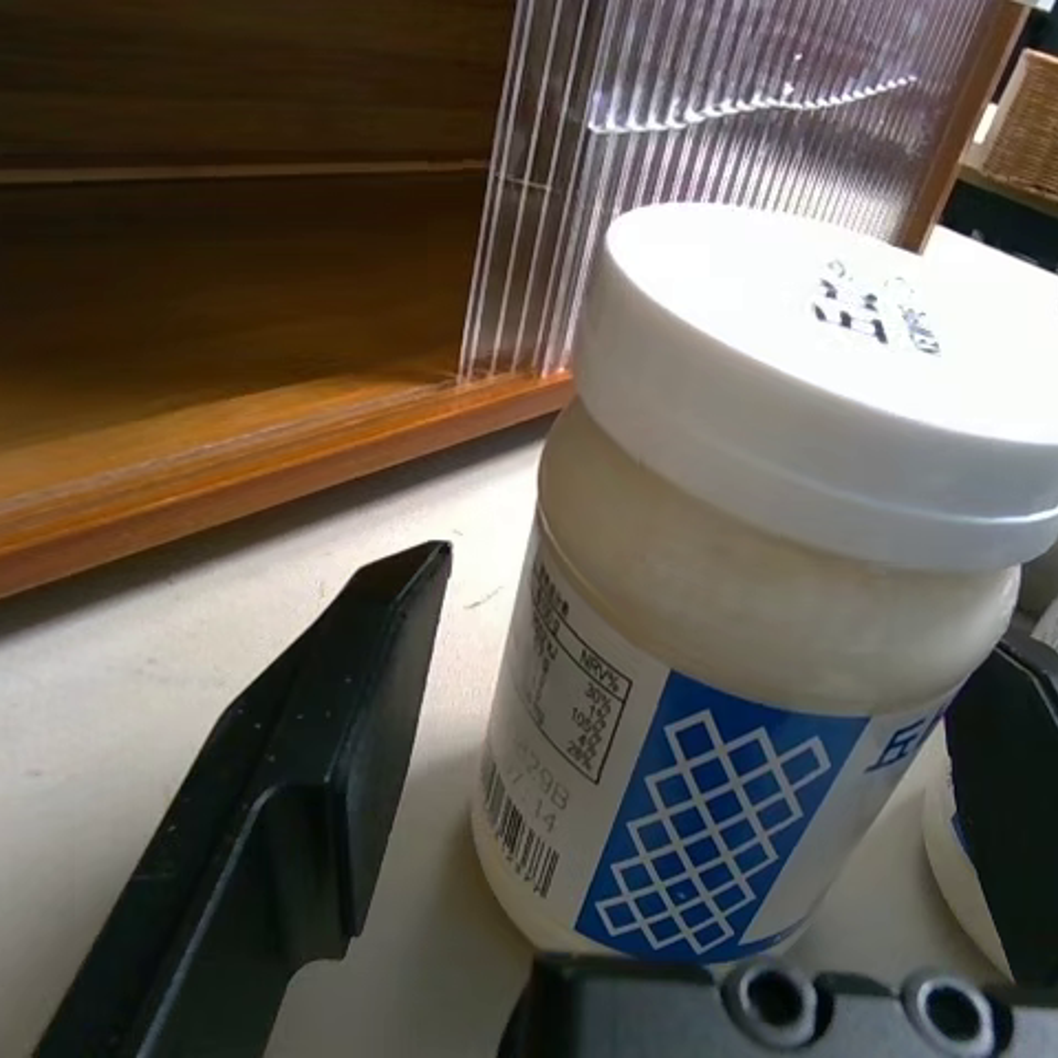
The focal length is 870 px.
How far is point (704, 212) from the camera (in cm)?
9.6
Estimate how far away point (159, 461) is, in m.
0.167
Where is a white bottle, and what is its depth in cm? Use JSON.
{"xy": [803, 486], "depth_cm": 7.1}
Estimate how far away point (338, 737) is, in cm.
7.2
